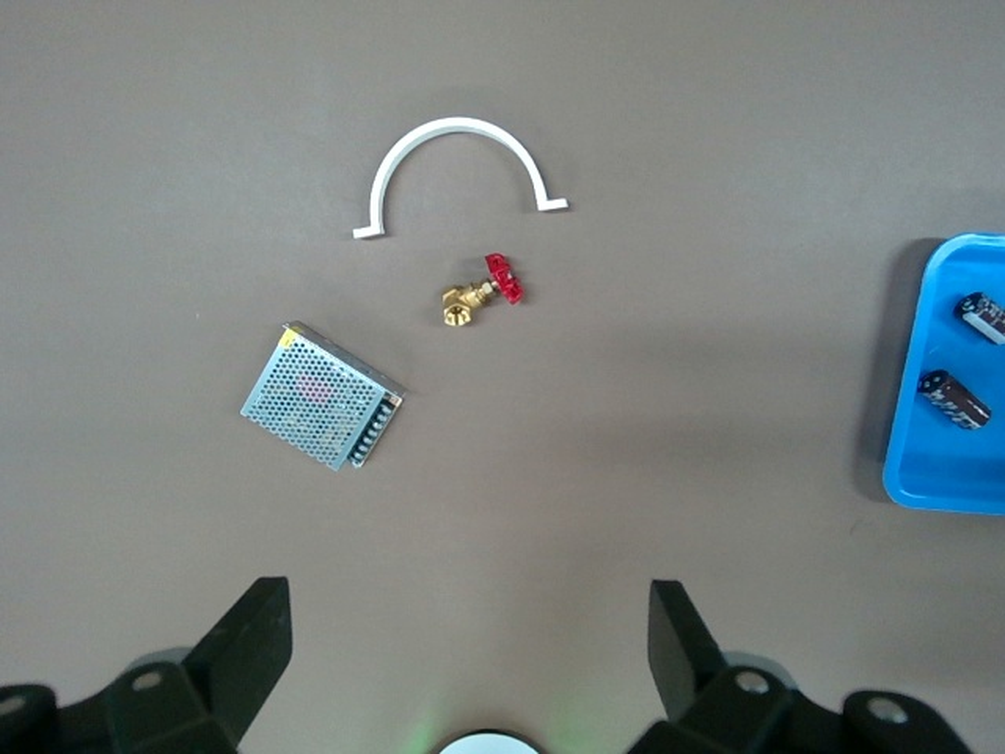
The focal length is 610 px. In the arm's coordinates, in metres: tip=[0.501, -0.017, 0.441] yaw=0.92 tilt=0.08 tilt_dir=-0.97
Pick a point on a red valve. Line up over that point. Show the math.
Red valve: at (507, 281)
Spot straight below the gripper: (508, 372)
Gap right in the picture ≈ 0.002 m
Gap up in the picture ≈ 0.088 m
Picture right, in the arm's axes = (cos(yaw), sin(yaw)) = (cos(0.92), sin(0.92)) = (0.606, 0.796)
Picture up, in the arm's axes = (-sin(yaw), cos(yaw)) = (-0.796, 0.606)
Move = gap right × picture right + gap up × picture up = 0.002 × (0.606, 0.796) + 0.088 × (-0.796, 0.606) = (-0.069, 0.055) m
Goal = tip + move = (0.501, -0.017) + (-0.069, 0.055) = (0.432, 0.038) m
Length of the move = √((-0.069)² + 0.055²) = 0.088 m
Lined up before moving (within 0.02 m)? 0.088 ≥ 0.02, so no
